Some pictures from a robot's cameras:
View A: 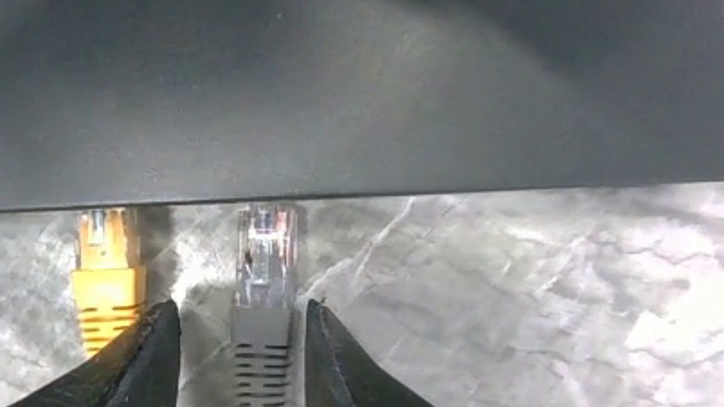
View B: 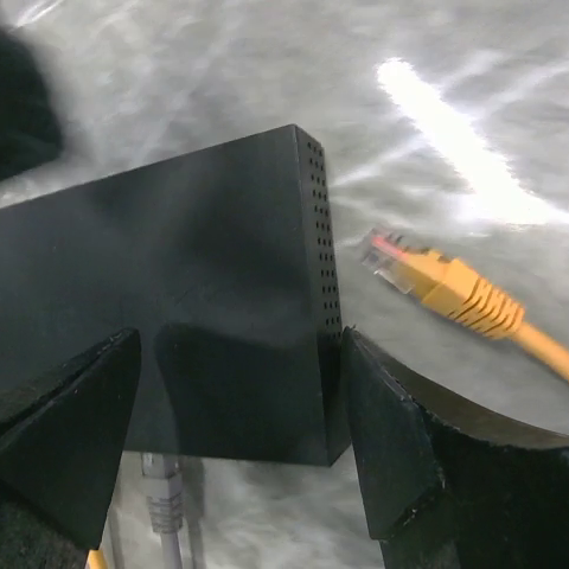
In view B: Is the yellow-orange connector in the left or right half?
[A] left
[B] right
B
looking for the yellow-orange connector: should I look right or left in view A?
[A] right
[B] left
B
